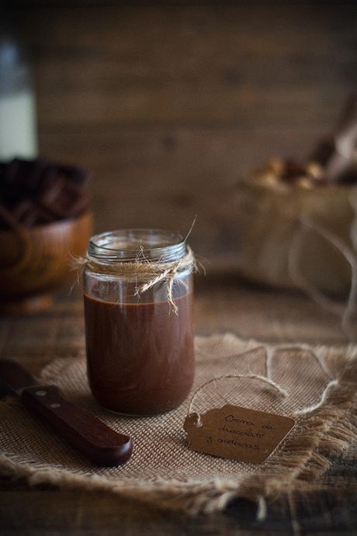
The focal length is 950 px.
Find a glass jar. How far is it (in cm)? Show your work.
Location: (139, 320)
Edge pixels: (136, 229), (142, 413)
Span in the image = √((142 − 136)² + (413 − 229)²) = 184 px
Physical span ≈ 10.3 cm
Depth = focal length × physical span / span in the image = 950 × 10.3 / 184 = 53.2 cm
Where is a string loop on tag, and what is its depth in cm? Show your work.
Location: (235, 377)
Edge pixels: (191, 399), (272, 379)
Span in the image = √((272 − 191)² + (399 − 379)²) = 83 px
Physical span ≈ 4.9 cm
Depth = focal length × physical span / span in the image = 950 × 4.9 / 83 = 56.1 cm
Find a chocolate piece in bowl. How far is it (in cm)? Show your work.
Location: (63, 198)
Edge pixels: (42, 192), (87, 205)
Span in the image = √((87 − 42)² + (205 − 192)²) = 47 px
Physical span ≈ 3.5 cm
Depth = focal length × physical span / span in the image = 950 × 3.5 / 47 = 70.7 cm
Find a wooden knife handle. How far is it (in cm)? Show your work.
Location: (77, 427)
Edge pixels: (24, 389), (126, 460)
Span in the image = √((126 − 24)² + (460 − 389)²) = 124 px
Physical span ≈ 6.5 cm
Depth = focal length × physical span / span in the image = 950 × 6.5 / 124 = 49.8 cm
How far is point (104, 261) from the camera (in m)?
0.523
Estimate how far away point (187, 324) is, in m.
0.541
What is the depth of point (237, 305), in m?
0.763
